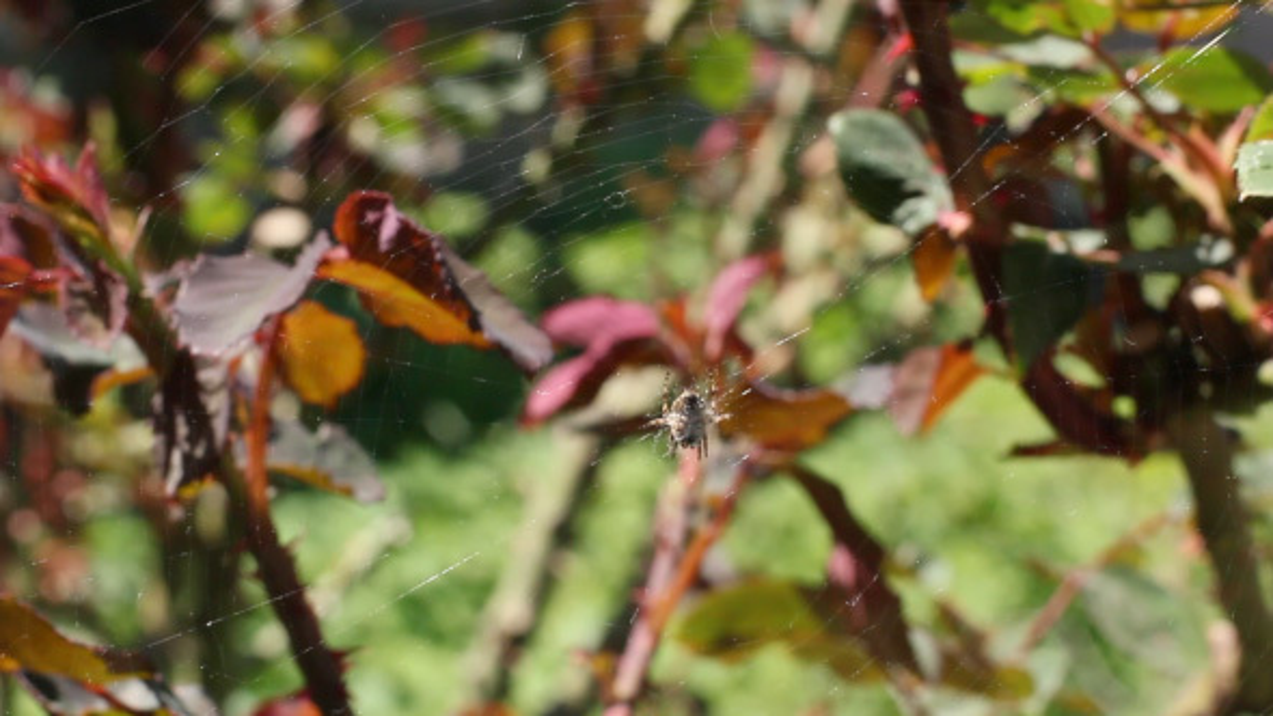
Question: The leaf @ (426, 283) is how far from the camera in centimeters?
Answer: It's 36.1 cm away.

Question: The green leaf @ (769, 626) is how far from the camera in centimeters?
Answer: It's 43.6 cm away.

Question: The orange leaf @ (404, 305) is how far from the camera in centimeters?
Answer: It's 37.2 cm away.

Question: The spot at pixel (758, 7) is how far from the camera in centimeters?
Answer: It's 63.5 cm away.

